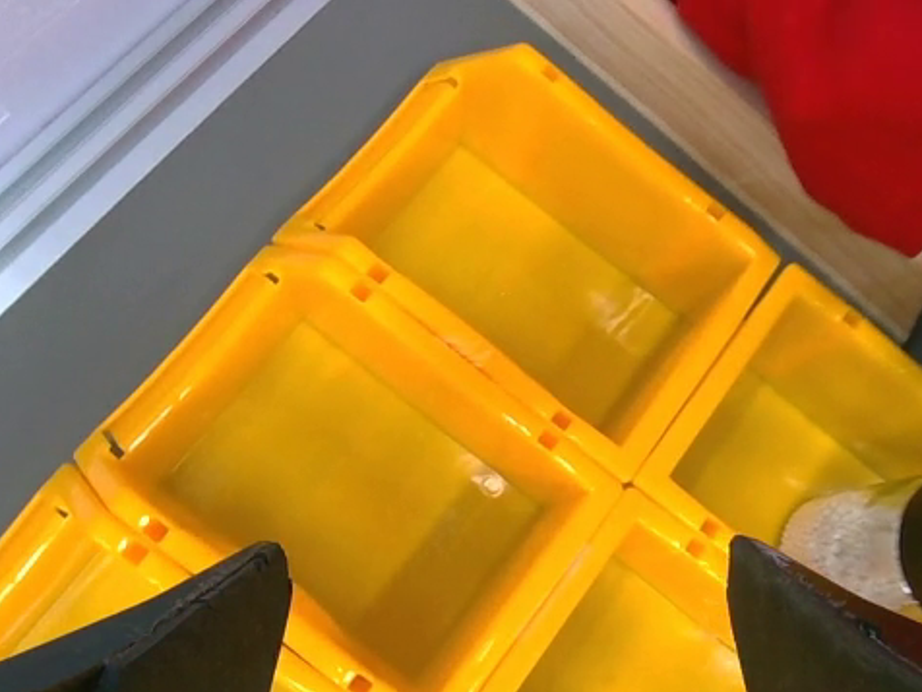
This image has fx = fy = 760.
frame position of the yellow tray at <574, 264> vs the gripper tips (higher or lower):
higher
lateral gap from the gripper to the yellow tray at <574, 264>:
0.034 m to the right
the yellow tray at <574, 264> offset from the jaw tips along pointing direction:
0.237 m
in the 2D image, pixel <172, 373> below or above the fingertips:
above
